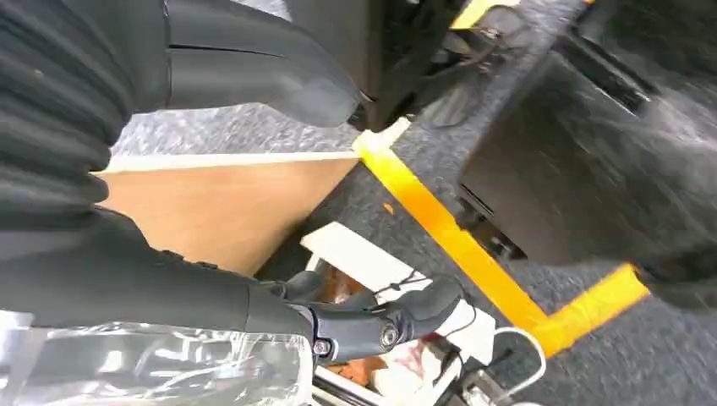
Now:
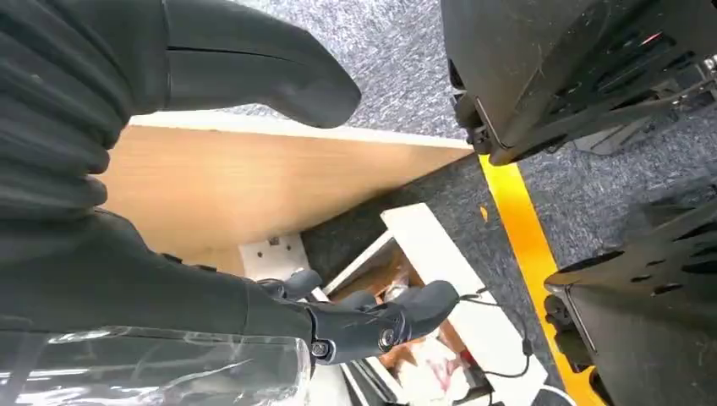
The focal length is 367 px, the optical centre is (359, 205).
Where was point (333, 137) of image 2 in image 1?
[238, 164]
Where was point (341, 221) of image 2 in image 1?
[265, 272]
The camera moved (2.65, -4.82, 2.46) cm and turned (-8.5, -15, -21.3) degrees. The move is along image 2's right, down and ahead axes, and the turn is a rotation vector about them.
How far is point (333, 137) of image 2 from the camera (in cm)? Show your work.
Same point in image 1: (238, 164)
Lens distortion: small
With the camera's turn undone = (238, 164) rotated by (8.5, 15, 21.3) degrees = (366, 88)
Disparity in y = 88 − 137 = -49 px
Pixels from centre = 88 − 205 = -117 px
Depth = (focal length × move down − pixels from centre × move ahead) ÷ disparity = (367 × (-4.82) − (-117) × 2.46) ÷ (-49) = (-1768.94 − (-287.82)) ÷ (-49) = -1481.12 ÷ (-49) = 30.2 cm
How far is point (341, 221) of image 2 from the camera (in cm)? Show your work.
Same point in image 1: (265, 272)
Lens distortion: small
With the camera's turn undone = (265, 272) rotated by (8.5, 15, 21.3) degrees = (354, 197)
Disparity in y = 197 − 221 = -24 px
Pixels from centre = 197 − 205 = -8 px
Depth = (focal length × move down − pixels from centre × move ahead) ÷ disparity = (367 × (-4.82) − (-8) × 2.46) ÷ (-24) = (-1768.94 − (-19.68)) ÷ (-24) = -1749.26 ÷ (-24) = 72.9 cm
